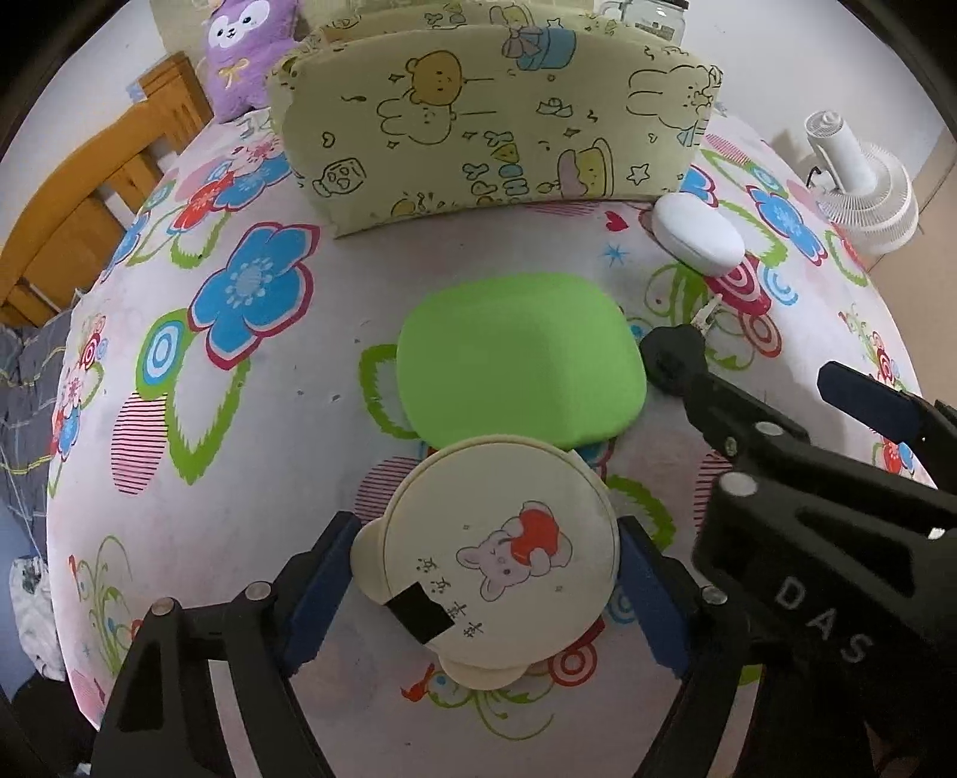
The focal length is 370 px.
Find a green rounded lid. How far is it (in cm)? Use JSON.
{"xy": [520, 358], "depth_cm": 13.0}
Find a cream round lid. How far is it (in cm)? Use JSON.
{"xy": [497, 557], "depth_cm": 10.1}
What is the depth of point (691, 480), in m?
0.123
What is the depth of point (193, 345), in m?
0.144
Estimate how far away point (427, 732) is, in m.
0.094
